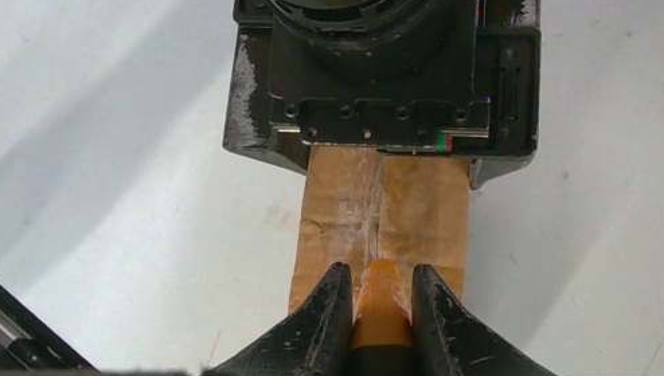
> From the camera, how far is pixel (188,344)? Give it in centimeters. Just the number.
42.1
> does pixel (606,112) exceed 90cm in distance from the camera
no
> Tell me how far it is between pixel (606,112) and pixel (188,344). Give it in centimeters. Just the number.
36.2
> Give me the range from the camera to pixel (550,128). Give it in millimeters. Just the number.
440
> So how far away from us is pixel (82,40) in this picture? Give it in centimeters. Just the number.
49.8
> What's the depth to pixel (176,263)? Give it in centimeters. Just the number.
43.8
